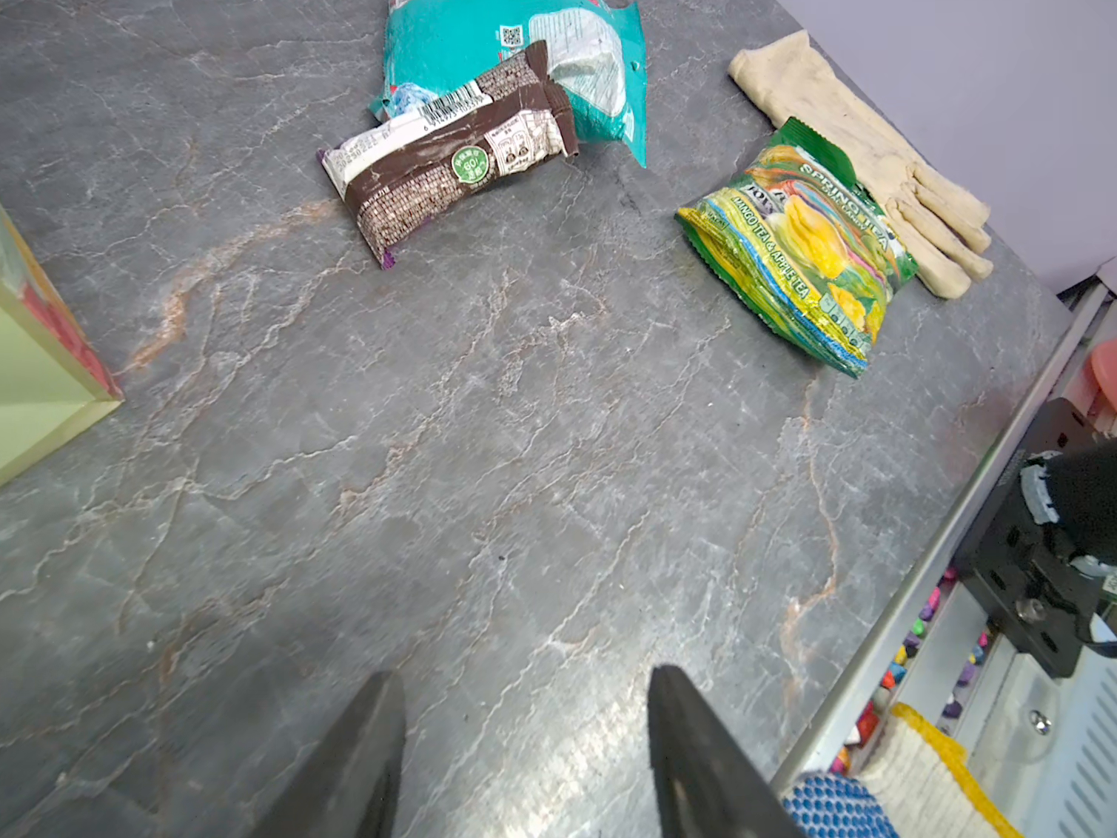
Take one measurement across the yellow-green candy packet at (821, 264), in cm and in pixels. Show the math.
Actual size: about 11.9 cm
Endpoints: (745, 170), (878, 333)
Size in pixels = sqrt((878 - 745)^2 + (333 - 170)^2) = 210 px
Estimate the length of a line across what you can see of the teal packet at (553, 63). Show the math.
Actual size: about 14.9 cm
Endpoints: (386, 33), (646, 80)
Size in pixels = sqrt((646 - 386)^2 + (80 - 33)^2) = 264 px
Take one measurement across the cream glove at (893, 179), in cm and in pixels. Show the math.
Actual size: about 24.5 cm
Endpoints: (767, 46), (985, 276)
Size in pixels = sqrt((985 - 767)^2 + (276 - 46)^2) = 317 px
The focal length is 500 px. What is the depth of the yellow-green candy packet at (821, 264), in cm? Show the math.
Distance from the camera = focal length * actual size / size in pixels = 500 * 11.9 / 210 = 28.3 cm
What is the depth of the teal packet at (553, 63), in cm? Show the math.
Distance from the camera = focal length * actual size / size in pixels = 500 * 14.9 / 264 = 28.2 cm
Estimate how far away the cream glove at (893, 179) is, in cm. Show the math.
Distance from the camera = focal length * actual size / size in pixels = 500 * 24.5 / 317 = 38.6 cm
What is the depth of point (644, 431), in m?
0.240
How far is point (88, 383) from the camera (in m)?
0.160
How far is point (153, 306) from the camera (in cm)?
19.5
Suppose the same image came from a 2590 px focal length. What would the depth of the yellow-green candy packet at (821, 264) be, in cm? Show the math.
Distance from the camera = focal length * actual size / size in pixels = 2590 * 11.9 / 210 = 146.8 cm
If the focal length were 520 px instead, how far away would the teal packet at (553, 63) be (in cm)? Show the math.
Distance from the camera = focal length * actual size / size in pixels = 520 * 14.9 / 264 = 29.3 cm
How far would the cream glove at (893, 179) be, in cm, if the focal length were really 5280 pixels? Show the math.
Distance from the camera = focal length * actual size / size in pixels = 5280 * 24.5 / 317 = 408.1 cm
